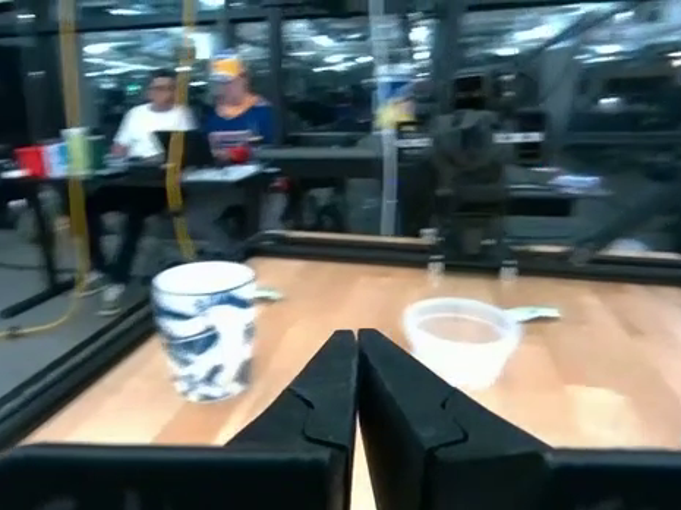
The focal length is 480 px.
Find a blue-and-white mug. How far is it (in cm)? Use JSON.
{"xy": [202, 290], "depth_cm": 37.8}
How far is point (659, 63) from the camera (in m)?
2.693
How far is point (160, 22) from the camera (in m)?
3.389
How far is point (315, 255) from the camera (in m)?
0.805
